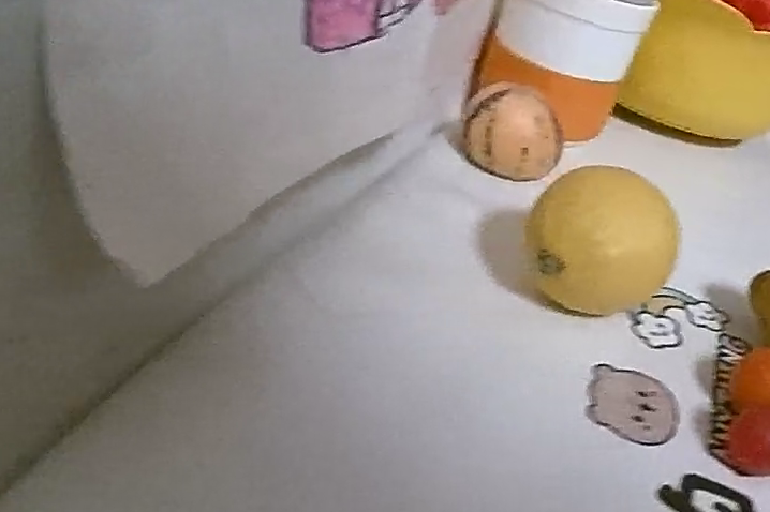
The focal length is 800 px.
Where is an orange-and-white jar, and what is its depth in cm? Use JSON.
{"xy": [566, 44], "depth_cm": 38.7}
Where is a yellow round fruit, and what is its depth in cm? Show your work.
Pixel: (601, 239)
Endpoints: (589, 166), (617, 312)
Size in pixels = √((617 - 589)² + (312 - 166)²) = 149 px
Physical size ≈ 5.4 cm
Depth = focal length × physical size / size in pixels = 800 × 5.4 / 149 = 29.0 cm
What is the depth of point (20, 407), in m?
0.16
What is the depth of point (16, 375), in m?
0.16
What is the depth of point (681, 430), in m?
0.26
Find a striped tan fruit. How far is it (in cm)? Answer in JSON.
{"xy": [513, 130], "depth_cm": 35.6}
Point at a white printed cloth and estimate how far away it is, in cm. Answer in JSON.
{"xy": [304, 483], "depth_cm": 19.5}
